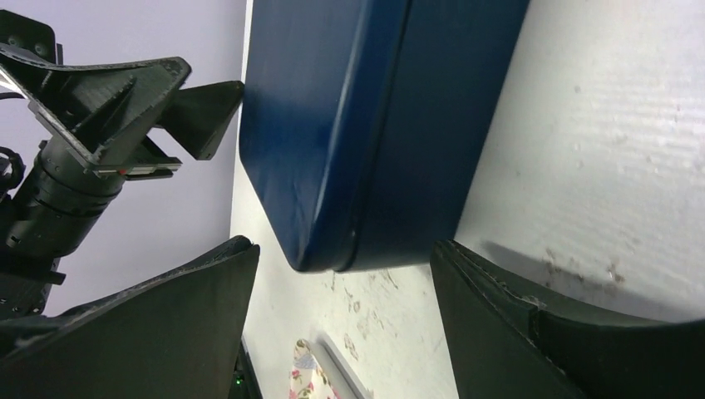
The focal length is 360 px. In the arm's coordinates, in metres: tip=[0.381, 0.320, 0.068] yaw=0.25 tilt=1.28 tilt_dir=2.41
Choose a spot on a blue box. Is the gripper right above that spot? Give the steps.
Blue box: pixel (377, 72)
Spot straight below the gripper: (342, 243)
Offset right in the image ~ 0.033 m
Offset up in the image ~ 0.060 m
Image right, in the arm's axes = (cos(yaw), sin(yaw)) = (cos(0.25), sin(0.25)) = (0.969, 0.247)
Image up, in the arm's axes = (-sin(yaw), cos(yaw)) = (-0.247, 0.969)
Move = offset right * image right + offset up * image up = 0.033 * (0.969, 0.247) + 0.060 * (-0.247, 0.969) = (0.017, 0.066) m
Goal = tip + move = (0.381, 0.320) + (0.017, 0.066) = (0.398, 0.386) m
Length of the move = sqrt(0.017**2 + 0.066**2) = 0.068 m
Lined up (within 0.02 m)? 0.068 >= 0.02, so no
